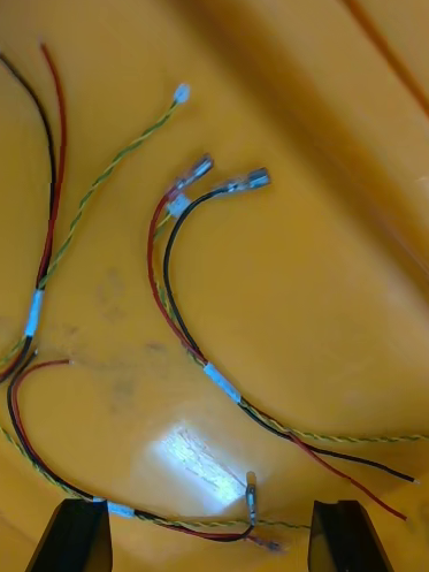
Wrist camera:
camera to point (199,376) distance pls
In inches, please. 8.3
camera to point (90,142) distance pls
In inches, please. 6.9
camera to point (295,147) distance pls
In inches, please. 6.6
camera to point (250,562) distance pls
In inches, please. 10.0
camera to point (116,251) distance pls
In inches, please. 7.5
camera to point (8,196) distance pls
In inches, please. 7.3
